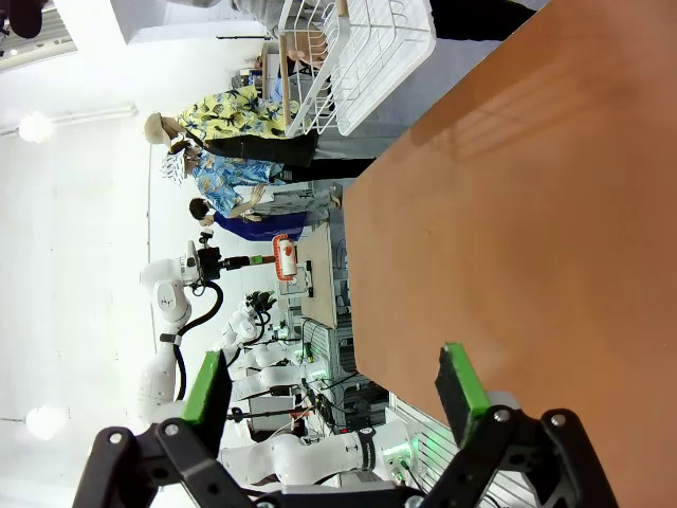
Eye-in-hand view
Q1. What distance separates the surface at (562,159) from the table at (529,212)?
A1. Close to 0.09 metres.

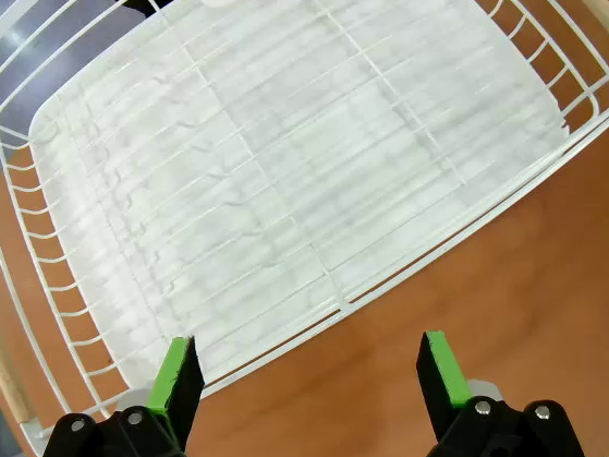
Q2. What distance separates the tabletop at (501,316) from the surface at (447,83)?
A2. Close to 0.19 metres.

